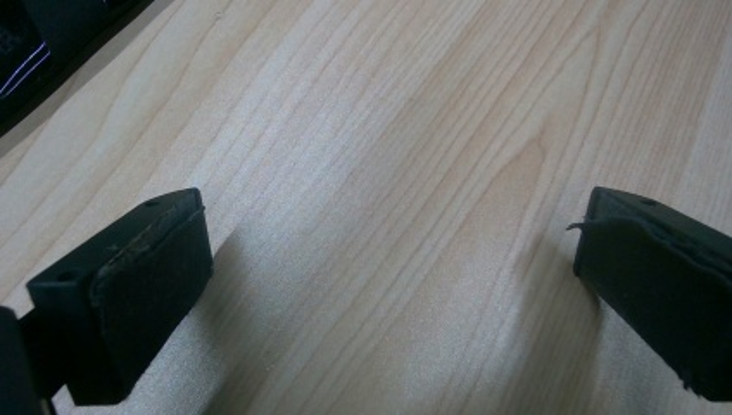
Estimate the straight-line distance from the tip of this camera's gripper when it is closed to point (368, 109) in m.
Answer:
0.034

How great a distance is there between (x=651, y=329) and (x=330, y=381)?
2.62 inches

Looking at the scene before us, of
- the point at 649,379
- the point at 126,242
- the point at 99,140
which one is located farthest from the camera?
the point at 99,140

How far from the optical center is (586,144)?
0.369 ft

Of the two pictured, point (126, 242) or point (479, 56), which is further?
point (479, 56)

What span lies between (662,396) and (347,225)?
0.086m

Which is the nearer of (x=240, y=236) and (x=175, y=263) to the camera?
(x=175, y=263)

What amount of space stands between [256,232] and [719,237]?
0.318 feet

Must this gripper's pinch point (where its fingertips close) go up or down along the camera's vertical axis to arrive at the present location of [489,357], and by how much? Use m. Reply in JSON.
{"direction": "down", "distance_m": 0.034}

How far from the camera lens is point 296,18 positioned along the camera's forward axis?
5.15 inches

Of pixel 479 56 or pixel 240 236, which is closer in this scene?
pixel 240 236

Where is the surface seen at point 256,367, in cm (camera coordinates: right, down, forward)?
(-2.6, 3.8, 8.9)

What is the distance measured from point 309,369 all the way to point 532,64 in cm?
11.6

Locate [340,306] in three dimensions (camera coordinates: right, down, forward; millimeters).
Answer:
(-6, 25, 95)

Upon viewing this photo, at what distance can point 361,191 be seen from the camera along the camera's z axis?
10.6cm

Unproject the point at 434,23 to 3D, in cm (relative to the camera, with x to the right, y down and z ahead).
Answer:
(2.4, -6.5, 13.1)

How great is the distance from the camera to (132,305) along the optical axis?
0.192 ft

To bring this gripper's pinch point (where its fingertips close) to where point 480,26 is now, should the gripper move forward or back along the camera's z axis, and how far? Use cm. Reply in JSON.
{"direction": "forward", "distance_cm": 1.9}

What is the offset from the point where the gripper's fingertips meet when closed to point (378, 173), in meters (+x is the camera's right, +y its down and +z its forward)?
(-0.006, -0.012, -0.003)

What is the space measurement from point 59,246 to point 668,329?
140 millimetres

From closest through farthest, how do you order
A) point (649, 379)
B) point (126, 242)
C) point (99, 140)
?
point (126, 242) → point (649, 379) → point (99, 140)

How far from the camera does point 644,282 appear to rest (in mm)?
68

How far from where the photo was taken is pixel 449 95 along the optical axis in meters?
0.119

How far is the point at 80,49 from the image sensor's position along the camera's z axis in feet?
0.398

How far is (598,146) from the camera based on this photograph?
11.2 centimetres

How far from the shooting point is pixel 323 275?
3.84 inches

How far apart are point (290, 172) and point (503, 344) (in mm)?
73
